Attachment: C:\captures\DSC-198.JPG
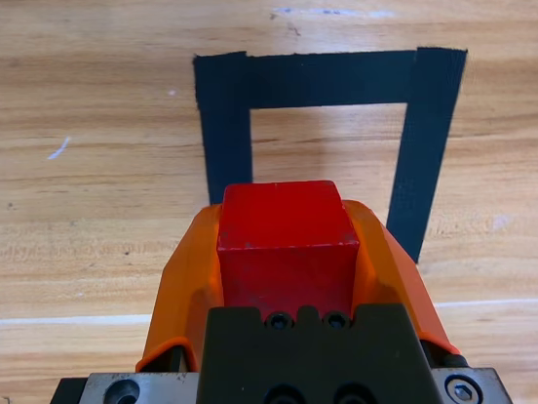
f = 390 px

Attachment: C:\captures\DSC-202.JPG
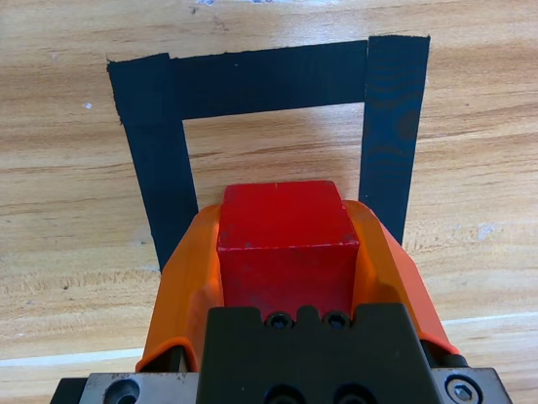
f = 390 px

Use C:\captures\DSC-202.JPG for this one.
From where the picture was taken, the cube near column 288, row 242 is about 109 mm away.
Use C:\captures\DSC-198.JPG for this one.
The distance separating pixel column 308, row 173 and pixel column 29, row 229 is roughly 130 mm.
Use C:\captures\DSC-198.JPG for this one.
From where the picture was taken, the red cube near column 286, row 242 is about 111 mm away.
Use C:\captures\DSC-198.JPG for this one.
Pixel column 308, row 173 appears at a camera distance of 166 mm.
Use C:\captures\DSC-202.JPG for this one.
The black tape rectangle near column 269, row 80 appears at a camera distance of 125 mm.
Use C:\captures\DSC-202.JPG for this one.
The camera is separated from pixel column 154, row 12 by 112 mm.
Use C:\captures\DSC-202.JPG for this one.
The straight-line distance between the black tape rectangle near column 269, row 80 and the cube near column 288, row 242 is 54 mm.
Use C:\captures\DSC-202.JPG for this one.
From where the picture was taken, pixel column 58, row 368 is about 185 mm away.
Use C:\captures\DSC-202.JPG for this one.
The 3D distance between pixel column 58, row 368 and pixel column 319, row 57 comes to 186 mm.
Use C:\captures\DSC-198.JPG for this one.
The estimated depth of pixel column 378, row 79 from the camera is 147 mm.
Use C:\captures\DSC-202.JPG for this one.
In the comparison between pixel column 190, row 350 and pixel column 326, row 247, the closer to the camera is pixel column 190, row 350.
